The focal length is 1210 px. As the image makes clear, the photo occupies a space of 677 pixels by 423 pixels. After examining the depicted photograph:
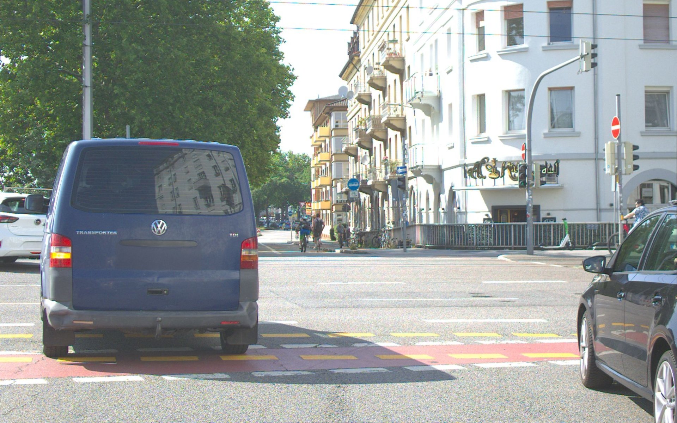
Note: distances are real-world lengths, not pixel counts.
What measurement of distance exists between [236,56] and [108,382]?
1501 inches

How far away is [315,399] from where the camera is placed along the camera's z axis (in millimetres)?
8705

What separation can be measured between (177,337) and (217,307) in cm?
41

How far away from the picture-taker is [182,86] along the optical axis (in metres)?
48.1

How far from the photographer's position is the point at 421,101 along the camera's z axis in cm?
5988

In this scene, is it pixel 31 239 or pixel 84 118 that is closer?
pixel 31 239

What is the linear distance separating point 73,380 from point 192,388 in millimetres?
975

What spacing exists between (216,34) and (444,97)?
13.5 meters

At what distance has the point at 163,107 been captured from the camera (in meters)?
43.9

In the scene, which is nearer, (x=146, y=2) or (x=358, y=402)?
(x=358, y=402)

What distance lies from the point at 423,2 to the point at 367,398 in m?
58.6

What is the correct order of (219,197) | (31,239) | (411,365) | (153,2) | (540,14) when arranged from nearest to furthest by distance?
1. (219,197)
2. (411,365)
3. (31,239)
4. (153,2)
5. (540,14)

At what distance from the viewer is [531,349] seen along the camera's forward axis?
39.5ft

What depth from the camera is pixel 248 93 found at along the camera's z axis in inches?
1878

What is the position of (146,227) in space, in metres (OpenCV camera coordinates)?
(-1.54, 0.16, 9.81)

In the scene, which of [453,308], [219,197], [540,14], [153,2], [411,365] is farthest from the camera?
[540,14]

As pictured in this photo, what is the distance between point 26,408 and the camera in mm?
8176

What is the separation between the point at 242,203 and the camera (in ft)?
32.9

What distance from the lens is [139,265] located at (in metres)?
9.91

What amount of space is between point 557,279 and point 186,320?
43.5ft

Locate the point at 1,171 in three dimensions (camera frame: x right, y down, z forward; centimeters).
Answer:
(-1301, -137, 4704)

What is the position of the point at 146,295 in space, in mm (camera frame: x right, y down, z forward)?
(-1542, 710, 9815)

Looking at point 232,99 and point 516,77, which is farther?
point 516,77
